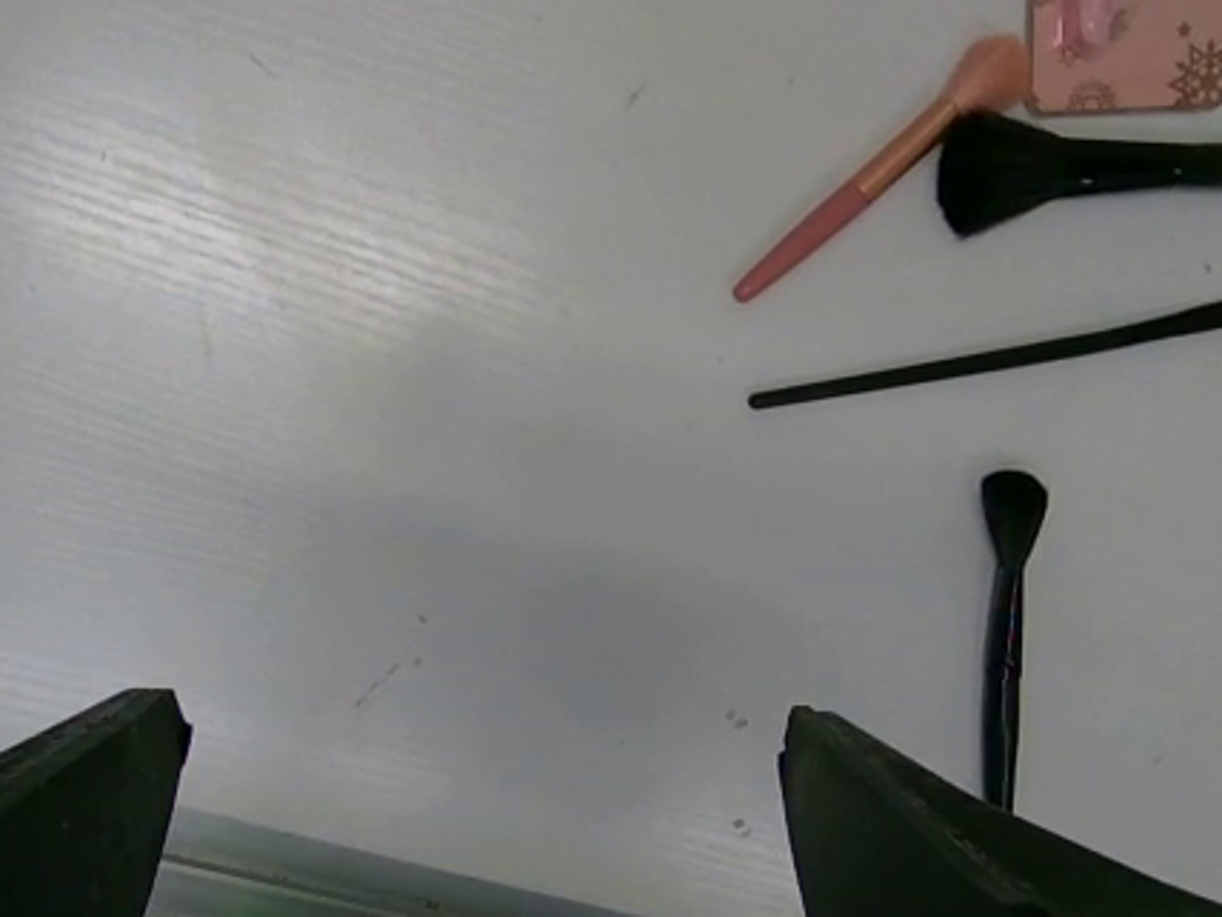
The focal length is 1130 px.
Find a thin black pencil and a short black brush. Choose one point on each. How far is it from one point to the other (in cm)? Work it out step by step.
Thin black pencil: at (1220, 315), depth ≈ 38.6 cm
Short black brush: at (1012, 489), depth ≈ 38.9 cm
Difference in the image plane ≈ 9.4 cm
Depth difference = 38.9 - 38.6 = 0.3 cm
Straight-line distance = √(difference in the image plane² + depth difference²) = √(9.4² + 0.3²) = 9.4 cm
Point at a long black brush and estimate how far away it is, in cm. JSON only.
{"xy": [1006, 167], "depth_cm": 36.3}
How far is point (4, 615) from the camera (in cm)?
37.7
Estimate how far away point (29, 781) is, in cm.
10.8
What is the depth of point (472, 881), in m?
0.41
